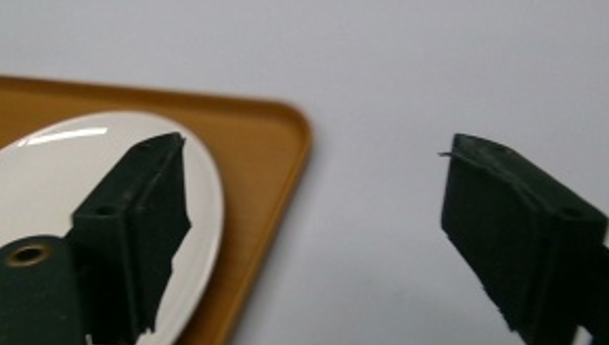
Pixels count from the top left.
| distance to the spot at (371, 57) minus distance to the spot at (317, 325) | 0.113 metres. |
| deeper of the spot at (419, 95) and the spot at (346, 258) | The spot at (419, 95). |
| the plate near (9, 212) vs the spot at (417, 49) nearer | The plate near (9, 212). |
| farthest of the spot at (21, 90) and the spot at (486, 122) | The spot at (21, 90). |
| direct distance the plate near (9, 212)–the spot at (486, 122) | 0.282 metres. |
| the spot at (317, 325) to the spot at (419, 95) straight line | 0.152 metres. |
